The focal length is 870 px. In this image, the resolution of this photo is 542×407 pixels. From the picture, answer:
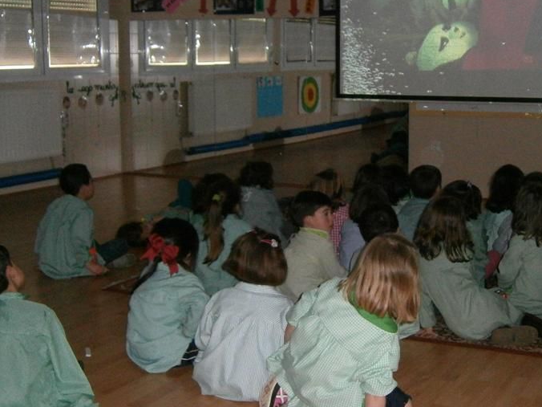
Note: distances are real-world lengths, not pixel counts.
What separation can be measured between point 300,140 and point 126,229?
6.83 metres

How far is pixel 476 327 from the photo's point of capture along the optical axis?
395cm

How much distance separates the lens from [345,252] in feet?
14.6

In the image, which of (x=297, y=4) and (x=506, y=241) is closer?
(x=506, y=241)

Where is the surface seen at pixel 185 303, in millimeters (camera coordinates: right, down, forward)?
(-352, 415, 3709)

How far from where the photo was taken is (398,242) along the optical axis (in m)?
2.81

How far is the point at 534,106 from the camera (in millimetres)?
7121

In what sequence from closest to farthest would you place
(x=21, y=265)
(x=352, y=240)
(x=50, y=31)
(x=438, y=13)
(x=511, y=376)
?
(x=511, y=376) → (x=352, y=240) → (x=21, y=265) → (x=438, y=13) → (x=50, y=31)

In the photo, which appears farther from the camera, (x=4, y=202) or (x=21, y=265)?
(x=4, y=202)

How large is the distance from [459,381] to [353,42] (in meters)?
4.63

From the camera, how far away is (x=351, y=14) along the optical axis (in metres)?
7.63

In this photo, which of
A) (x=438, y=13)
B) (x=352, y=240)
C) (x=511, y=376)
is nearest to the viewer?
(x=511, y=376)

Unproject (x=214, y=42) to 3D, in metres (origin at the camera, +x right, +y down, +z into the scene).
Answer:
(-0.69, -1.97, 10.80)

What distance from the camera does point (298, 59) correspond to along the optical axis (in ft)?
40.8

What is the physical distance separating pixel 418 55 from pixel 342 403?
16.3ft

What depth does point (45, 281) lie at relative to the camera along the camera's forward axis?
536 centimetres

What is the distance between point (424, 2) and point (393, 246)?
4970 millimetres

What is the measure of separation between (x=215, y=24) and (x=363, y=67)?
3.50 m

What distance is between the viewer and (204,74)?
10584 millimetres

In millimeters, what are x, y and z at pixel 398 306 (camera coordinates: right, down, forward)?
(412, 330, 2791)

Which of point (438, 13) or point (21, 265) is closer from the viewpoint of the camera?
point (21, 265)

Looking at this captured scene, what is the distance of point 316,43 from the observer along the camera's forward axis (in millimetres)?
12756

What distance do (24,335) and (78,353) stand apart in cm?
103
